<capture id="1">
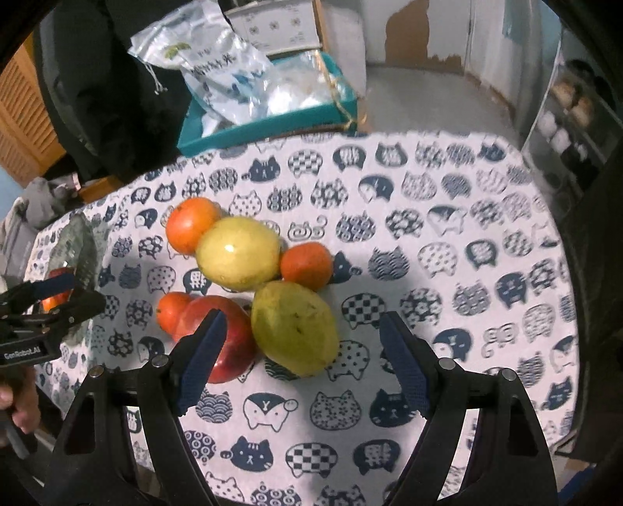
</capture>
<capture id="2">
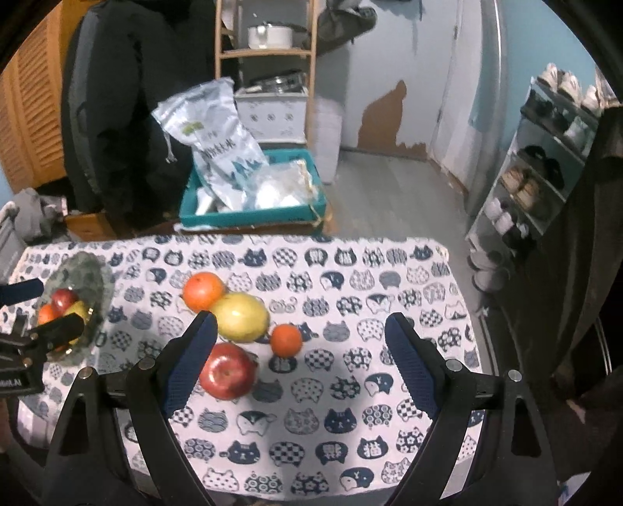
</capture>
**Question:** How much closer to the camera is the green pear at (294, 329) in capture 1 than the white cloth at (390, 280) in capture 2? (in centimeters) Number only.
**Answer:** 24.0

